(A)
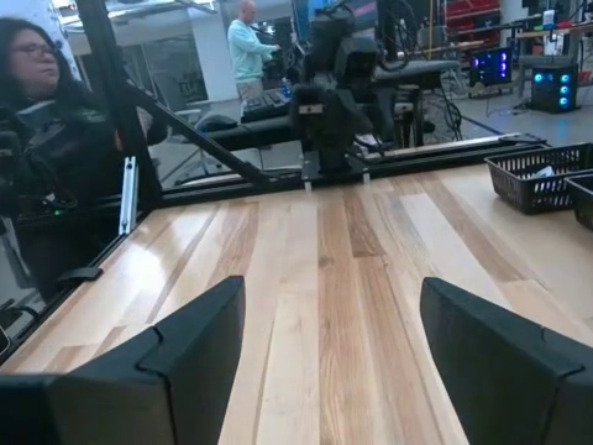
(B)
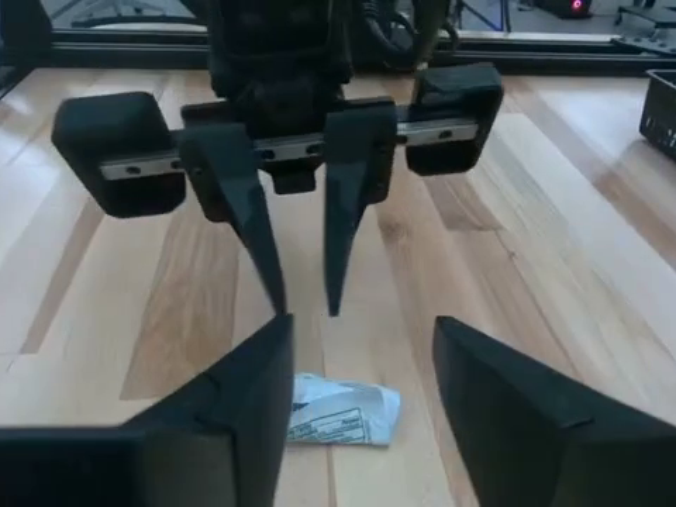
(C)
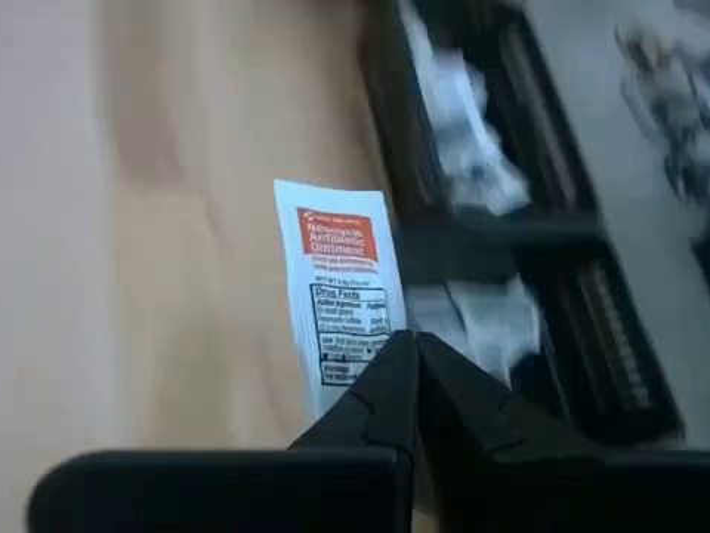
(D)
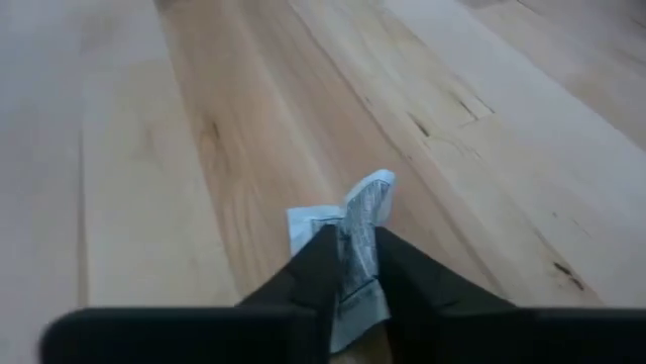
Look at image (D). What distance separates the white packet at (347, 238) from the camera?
about 3.8 inches
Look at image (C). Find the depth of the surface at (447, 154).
about 9.9 inches
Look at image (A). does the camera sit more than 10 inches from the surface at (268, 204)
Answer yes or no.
yes
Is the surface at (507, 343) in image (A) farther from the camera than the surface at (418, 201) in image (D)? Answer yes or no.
no
